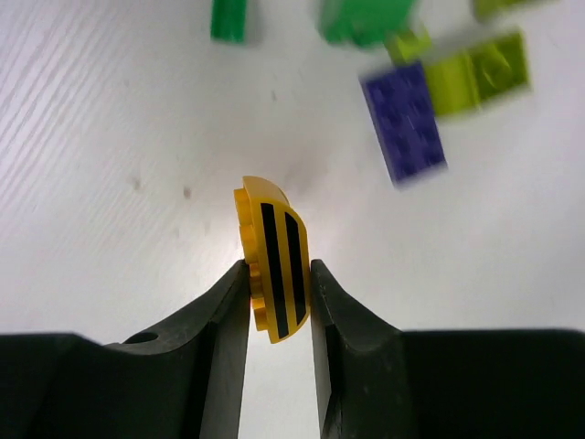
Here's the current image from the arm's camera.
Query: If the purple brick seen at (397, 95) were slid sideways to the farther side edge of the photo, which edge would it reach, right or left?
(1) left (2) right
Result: (1) left
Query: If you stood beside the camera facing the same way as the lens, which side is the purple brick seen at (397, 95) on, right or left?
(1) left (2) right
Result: (2) right
